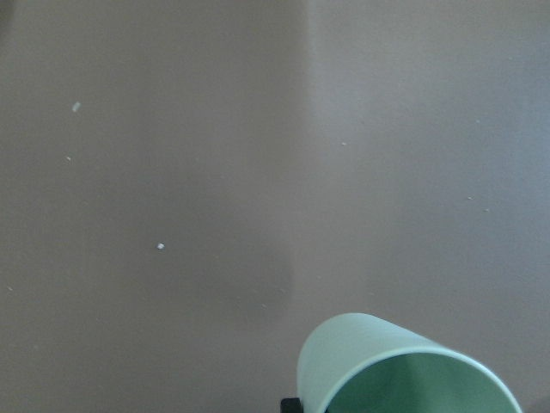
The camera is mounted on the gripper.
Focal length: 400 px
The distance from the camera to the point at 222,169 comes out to 28.2 cm.
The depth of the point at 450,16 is 33.5 cm.
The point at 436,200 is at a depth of 30.8 cm.
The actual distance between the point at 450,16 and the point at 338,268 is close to 23.3 cm.
